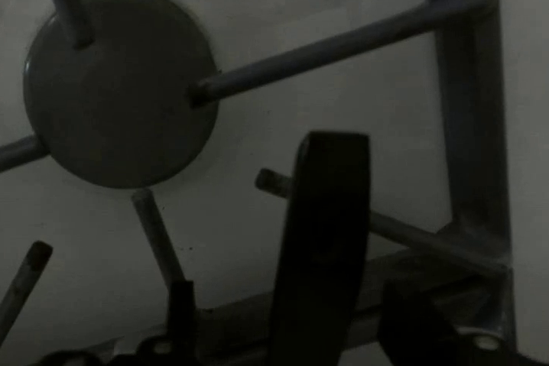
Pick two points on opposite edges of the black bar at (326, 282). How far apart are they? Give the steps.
Actual size ≈ 2.3 cm
Edges: (276, 274), (360, 288)
Apparent size = √((360 - 276)² + (288 - 274)²) = 85 px
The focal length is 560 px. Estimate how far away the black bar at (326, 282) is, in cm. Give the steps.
Depth = focal length · actual size / apparent size = 560 · 2.3 / 85 = 15.2 cm
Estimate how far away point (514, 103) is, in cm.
20.5
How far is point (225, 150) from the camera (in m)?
0.219
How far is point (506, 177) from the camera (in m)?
0.216
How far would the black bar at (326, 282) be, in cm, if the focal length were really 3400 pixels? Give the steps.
Depth = focal length · actual size / apparent size = 3400 · 2.3 / 85 = 92.0 cm
